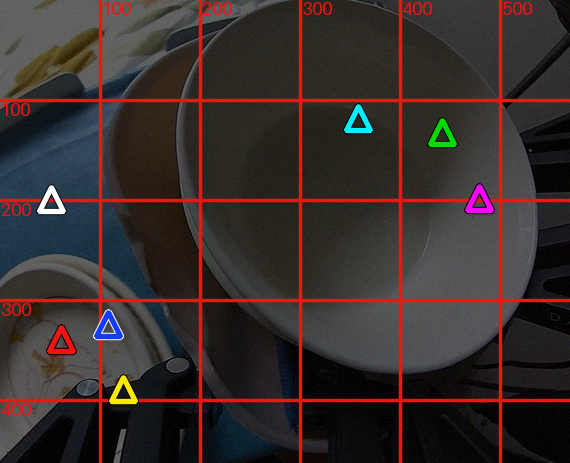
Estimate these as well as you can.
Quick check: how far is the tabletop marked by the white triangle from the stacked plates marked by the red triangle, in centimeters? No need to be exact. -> Close to 14cm.
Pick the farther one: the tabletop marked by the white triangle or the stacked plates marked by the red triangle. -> The tabletop sits farther back.
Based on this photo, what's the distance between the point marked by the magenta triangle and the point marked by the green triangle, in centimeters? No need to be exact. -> Around 3cm.
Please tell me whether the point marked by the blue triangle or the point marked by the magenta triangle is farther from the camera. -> The point marked by the blue triangle, by depth.
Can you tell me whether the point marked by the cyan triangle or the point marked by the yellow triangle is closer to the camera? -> That's the point marked by the yellow triangle.
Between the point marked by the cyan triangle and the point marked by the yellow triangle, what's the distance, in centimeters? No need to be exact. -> It comes to 14cm.
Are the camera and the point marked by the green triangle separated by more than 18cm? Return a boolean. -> false
